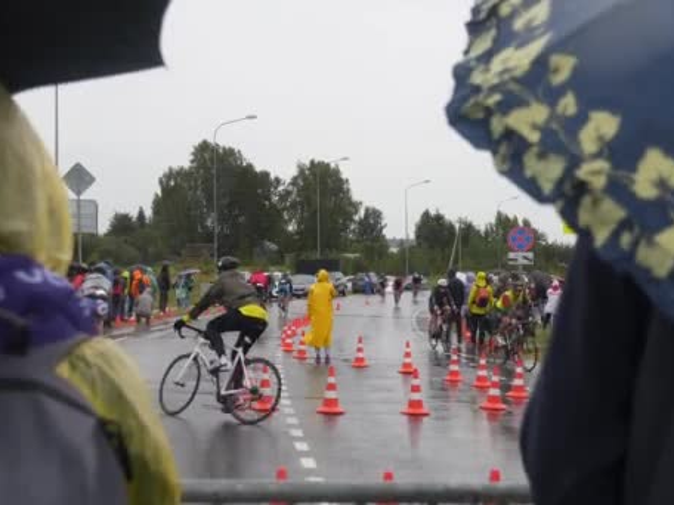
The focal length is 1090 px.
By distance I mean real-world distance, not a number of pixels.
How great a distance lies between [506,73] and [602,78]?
0.13 metres

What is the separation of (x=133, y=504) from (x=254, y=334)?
36.2 ft

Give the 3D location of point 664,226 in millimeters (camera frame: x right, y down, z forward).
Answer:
(375, -30, 1261)

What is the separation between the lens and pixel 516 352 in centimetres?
2080

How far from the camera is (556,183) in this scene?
1338mm

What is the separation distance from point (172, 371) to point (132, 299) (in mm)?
20282

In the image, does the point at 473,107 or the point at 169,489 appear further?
the point at 169,489

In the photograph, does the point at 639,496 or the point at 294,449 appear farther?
the point at 294,449

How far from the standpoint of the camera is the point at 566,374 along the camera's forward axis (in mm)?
1671

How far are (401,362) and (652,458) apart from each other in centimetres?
2034

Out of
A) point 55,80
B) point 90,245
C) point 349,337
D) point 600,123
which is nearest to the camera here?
point 600,123

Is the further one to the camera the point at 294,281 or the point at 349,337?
the point at 294,281

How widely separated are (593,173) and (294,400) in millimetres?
13979

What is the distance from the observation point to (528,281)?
3149cm

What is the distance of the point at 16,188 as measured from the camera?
1.61 metres

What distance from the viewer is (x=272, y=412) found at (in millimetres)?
13170

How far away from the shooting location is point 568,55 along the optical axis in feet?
4.43

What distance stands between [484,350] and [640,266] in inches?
881

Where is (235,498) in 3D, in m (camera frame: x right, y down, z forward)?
(-0.33, 0.81, 3.57)

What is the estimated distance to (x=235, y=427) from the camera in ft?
40.9

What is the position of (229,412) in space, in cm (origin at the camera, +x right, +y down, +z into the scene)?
(-126, 189, 1279)

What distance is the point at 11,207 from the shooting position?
1.59 metres

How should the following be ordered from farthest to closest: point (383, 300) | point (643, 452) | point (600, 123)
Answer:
point (383, 300), point (643, 452), point (600, 123)
